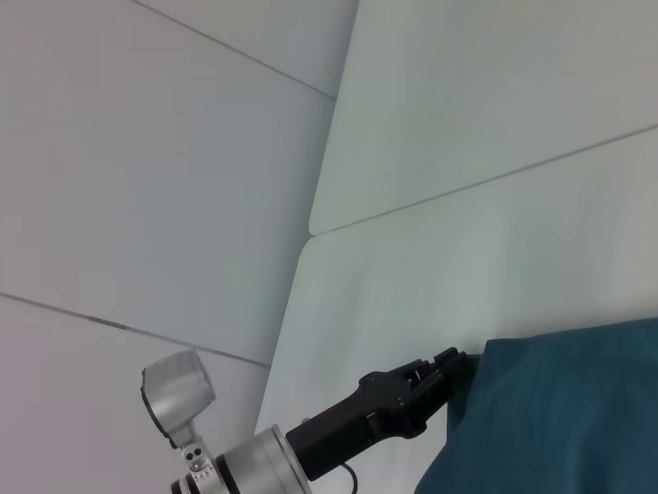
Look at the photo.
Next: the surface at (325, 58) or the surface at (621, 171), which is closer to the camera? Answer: The surface at (621, 171) sits closer.
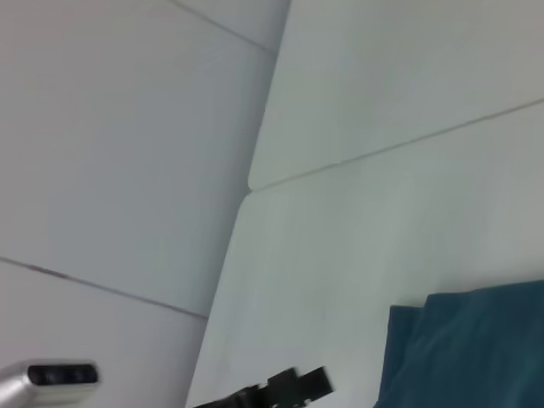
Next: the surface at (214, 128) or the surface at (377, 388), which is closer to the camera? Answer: The surface at (377, 388) sits closer.
